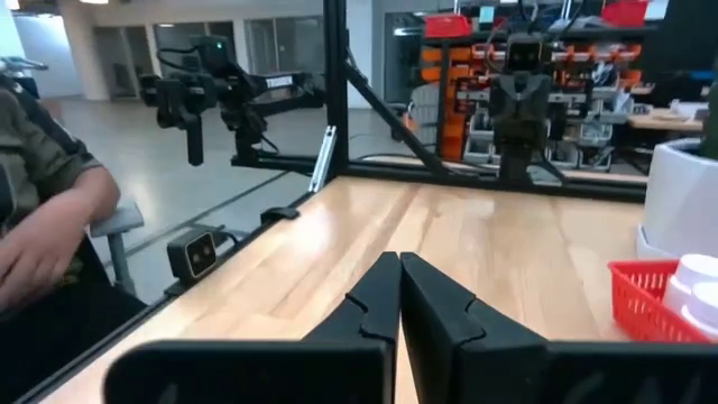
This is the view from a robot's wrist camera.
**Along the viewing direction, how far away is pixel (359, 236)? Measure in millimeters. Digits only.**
528

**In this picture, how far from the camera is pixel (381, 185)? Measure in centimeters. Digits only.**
74.0

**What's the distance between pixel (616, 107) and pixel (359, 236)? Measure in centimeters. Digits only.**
207.3

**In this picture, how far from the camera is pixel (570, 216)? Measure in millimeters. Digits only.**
589

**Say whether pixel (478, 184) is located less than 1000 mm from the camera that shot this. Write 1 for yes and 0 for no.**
1

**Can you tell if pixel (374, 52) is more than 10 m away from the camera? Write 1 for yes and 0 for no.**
0

